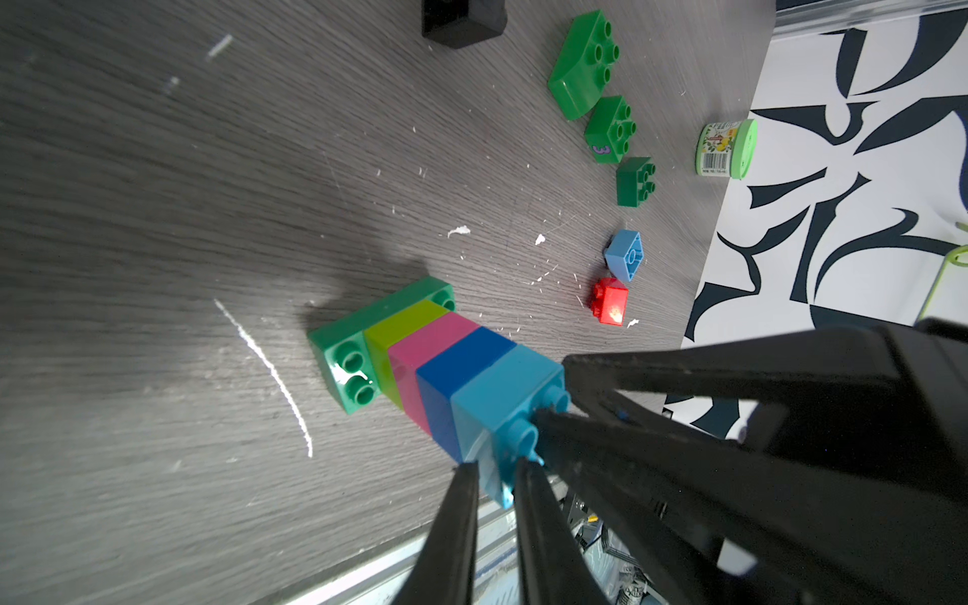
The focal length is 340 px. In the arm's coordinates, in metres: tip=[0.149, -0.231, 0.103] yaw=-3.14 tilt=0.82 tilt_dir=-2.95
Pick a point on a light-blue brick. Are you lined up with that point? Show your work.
Light-blue brick: at (502, 399)
Going straight down, the gripper lands at: (466, 460)
Gap right in the image ≈ 0.009 m
Gap up in the image ≈ 0.020 m
Image right, in the arm's axes = (cos(yaw), sin(yaw)) = (cos(-3.14), sin(-3.14)) = (-1.000, -0.002)
Image up, in the arm's axes = (-sin(yaw), cos(yaw)) = (0.002, -1.000)
Move = gap right * image right + gap up * image up = 0.009 * (-1.000, -0.002) + 0.020 * (0.002, -1.000) = (-0.009, -0.020) m
Target = tip + move = (0.149, -0.231) + (-0.009, -0.020) = (0.140, -0.251) m
Distance to move = sqrt((-0.009)^2 + (-0.020)^2) = 0.022 m
Lined up (within 0.02 m)? 0.022 >= 0.02, so no
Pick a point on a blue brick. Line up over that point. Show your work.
Blue brick: at (625, 257)
Going straight down, the gripper lands at: (466, 460)
Gap right in the image ≈ 0.246 m
Gap up in the image ≈ 0.007 m
Image right, in the arm's axes = (cos(yaw), sin(yaw)) = (cos(-3.14), sin(-3.14)) = (-1.000, -0.002)
Image up, in the arm's axes = (-sin(yaw), cos(yaw)) = (0.002, -1.000)
Move = gap right * image right + gap up * image up = 0.246 * (-1.000, -0.002) + 0.007 * (0.002, -1.000) = (-0.246, -0.007) m
Target = tip + move = (0.149, -0.231) + (-0.246, -0.007) = (-0.097, -0.238) m
Distance to move = sqrt((-0.246)^2 + (-0.007)^2) = 0.246 m
Lined up to begin with (within 0.02 m)? 0.246 >= 0.02, so no
